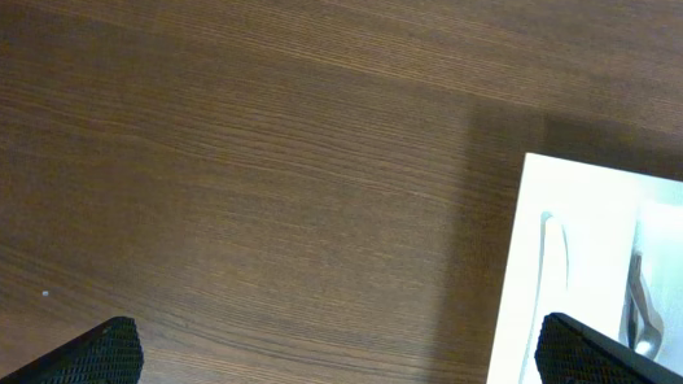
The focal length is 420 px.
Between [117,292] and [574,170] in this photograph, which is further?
[117,292]

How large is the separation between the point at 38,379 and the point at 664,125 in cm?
48.0

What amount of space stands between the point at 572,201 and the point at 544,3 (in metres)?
0.187

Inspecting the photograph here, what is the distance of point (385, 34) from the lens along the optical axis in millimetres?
388

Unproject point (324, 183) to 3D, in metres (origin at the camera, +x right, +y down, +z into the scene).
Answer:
(-0.015, -0.008, 0.382)

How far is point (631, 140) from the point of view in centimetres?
38.4

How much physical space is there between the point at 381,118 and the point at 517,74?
13.3cm

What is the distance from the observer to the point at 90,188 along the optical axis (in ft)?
1.254

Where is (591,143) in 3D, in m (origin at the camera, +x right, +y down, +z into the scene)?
(0.230, -0.045, 0.384)

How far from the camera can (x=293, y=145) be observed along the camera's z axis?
384 mm

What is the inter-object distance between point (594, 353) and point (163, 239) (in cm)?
36.8

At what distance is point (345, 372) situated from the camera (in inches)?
14.78

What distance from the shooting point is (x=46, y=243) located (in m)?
0.380

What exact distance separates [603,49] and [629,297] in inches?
9.02

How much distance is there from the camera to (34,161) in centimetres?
38.3

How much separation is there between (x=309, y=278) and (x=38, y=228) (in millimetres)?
251

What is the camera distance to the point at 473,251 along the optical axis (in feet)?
1.246

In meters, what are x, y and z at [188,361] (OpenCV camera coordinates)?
(-0.137, 0.151, 0.376)

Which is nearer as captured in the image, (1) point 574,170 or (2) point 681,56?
(1) point 574,170

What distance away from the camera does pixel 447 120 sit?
0.385 metres

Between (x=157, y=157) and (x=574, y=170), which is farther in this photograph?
(x=157, y=157)
